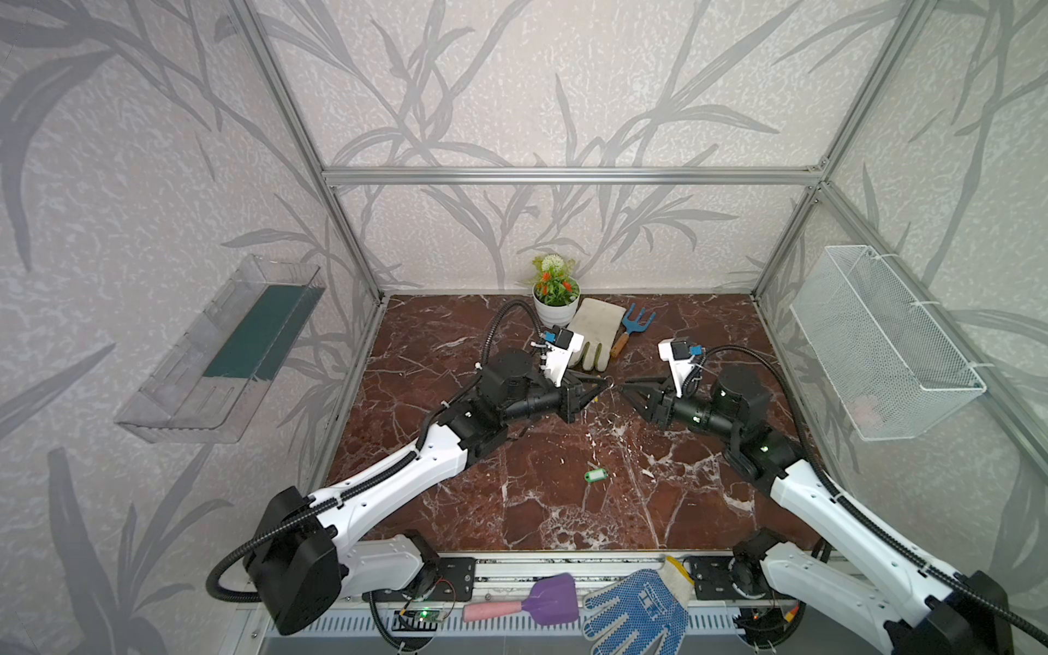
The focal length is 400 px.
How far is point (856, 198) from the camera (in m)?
0.903
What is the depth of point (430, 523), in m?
0.818
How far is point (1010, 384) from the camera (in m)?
0.598
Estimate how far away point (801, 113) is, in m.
0.884
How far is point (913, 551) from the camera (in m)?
0.436
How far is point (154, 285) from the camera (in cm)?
57.9
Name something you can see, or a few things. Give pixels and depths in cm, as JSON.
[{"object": "green key tag", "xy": [593, 475], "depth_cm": 88.0}, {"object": "purple scoop pink handle", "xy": [553, 599], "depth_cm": 72.6}, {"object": "white wire mesh basket", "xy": [882, 380], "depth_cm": 79.5}, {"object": "aluminium frame rail", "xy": [331, 174], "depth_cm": 95.9}, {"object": "blue dotted work glove", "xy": [656, 601], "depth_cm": 72.4}, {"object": "white pot with plant", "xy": [557, 290], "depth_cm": 102.8}]
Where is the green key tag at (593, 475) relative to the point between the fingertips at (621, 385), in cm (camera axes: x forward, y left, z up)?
15.9, 3.5, -22.0
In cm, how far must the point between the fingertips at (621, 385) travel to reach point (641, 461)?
28.0
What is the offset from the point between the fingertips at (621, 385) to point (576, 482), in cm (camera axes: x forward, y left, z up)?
15.4, 7.2, -23.3
